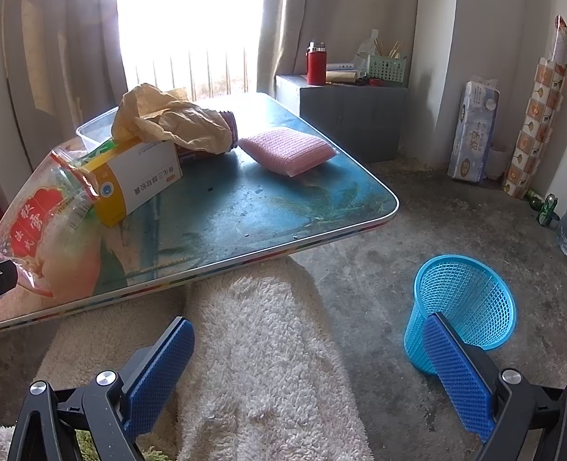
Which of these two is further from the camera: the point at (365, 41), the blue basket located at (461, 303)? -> The point at (365, 41).
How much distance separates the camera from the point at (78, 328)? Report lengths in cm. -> Approximately 19.5 cm.
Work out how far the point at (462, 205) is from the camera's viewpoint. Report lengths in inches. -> Approximately 43.4 in.
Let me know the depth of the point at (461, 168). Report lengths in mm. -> Approximately 1216 mm.
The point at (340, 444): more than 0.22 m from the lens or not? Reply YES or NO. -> NO.
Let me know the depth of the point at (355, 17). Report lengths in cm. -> Approximately 110.2 cm.
